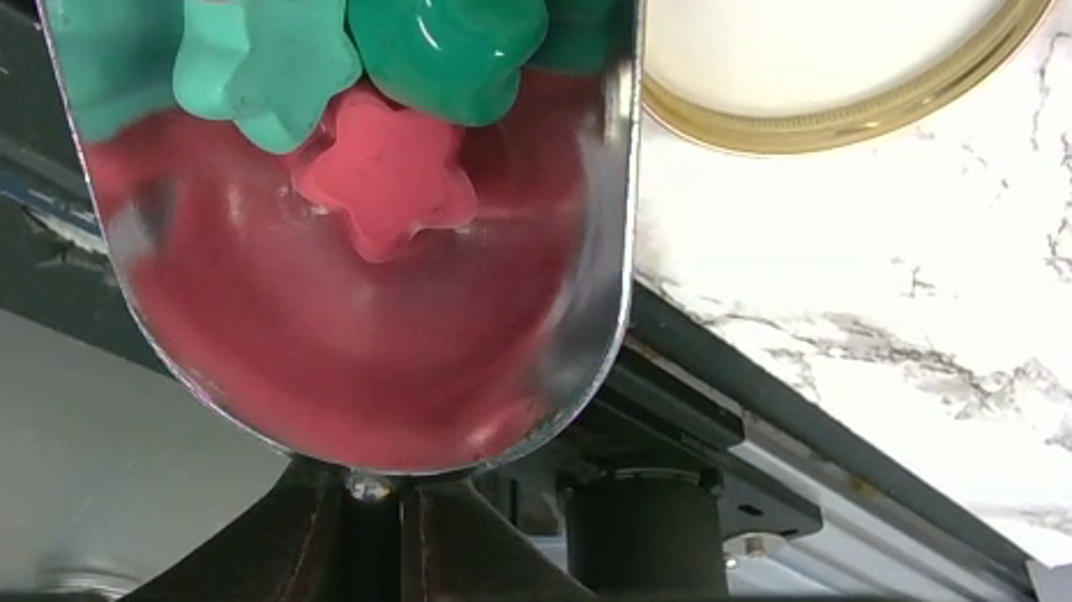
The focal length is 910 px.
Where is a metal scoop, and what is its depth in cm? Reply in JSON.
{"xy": [346, 347], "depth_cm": 10.1}
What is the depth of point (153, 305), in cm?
9.9
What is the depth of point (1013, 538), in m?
0.439
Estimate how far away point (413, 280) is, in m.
0.097
